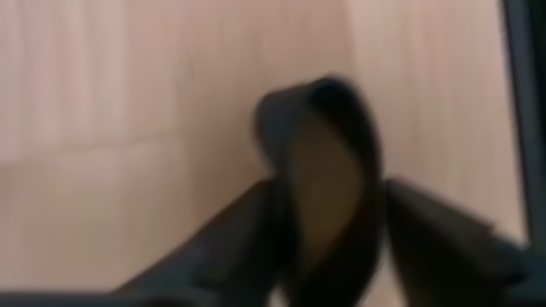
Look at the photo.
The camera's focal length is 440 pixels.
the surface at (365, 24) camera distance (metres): 0.111
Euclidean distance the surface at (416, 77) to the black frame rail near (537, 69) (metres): 0.036
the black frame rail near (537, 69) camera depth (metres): 0.118
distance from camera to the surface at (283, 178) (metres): 0.103
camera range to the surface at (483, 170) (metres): 0.121
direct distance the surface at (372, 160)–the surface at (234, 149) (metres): 0.035
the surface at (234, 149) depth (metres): 0.110
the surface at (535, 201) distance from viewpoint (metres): 0.124
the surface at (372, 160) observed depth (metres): 0.107
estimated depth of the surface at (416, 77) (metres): 0.115
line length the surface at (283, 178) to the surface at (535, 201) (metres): 0.077
